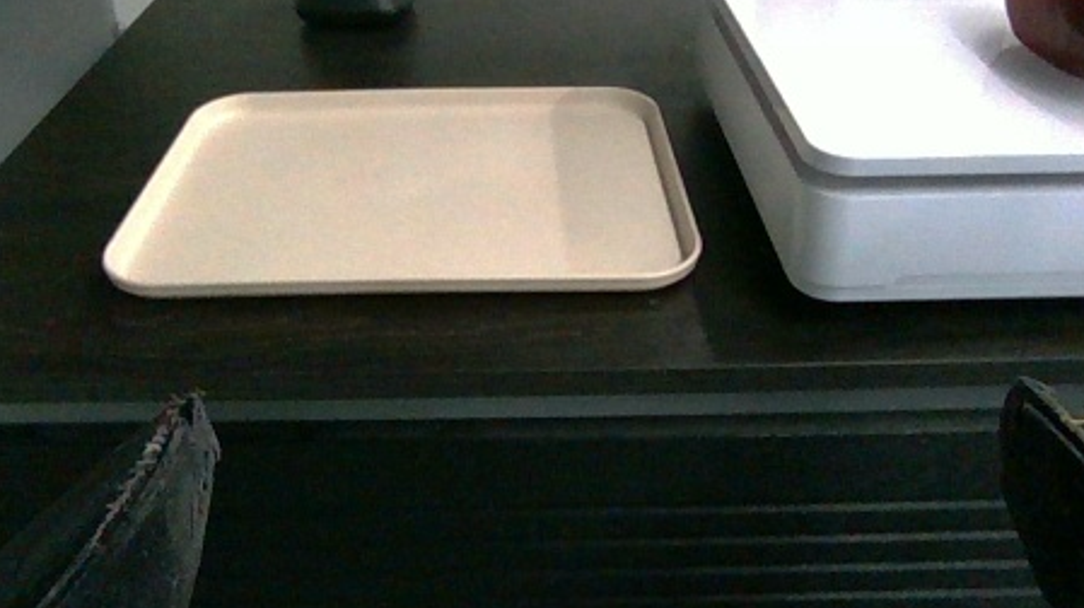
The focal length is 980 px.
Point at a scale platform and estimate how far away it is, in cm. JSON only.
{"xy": [1068, 194], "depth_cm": 41.0}
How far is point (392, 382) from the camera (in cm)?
42.8
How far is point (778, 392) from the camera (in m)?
0.433
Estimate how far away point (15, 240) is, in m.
0.526
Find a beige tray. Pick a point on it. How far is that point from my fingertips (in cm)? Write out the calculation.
Where the fingertips would meet: at (604, 424), depth ≈ 10.0 cm
Beige tray: at (527, 189), depth ≈ 55.6 cm
Forward = object depth - fingertip depth = 55.6 - 10.0 = 45.6 cm
Right of the fingertips ≈ -0.5 cm
Down from the fingertips ≈ -3.1 cm
Total distance = √(forward² + right² + down²) = √(45.6² + (-0.5)² + (-3.1)²) = 45.7 cm
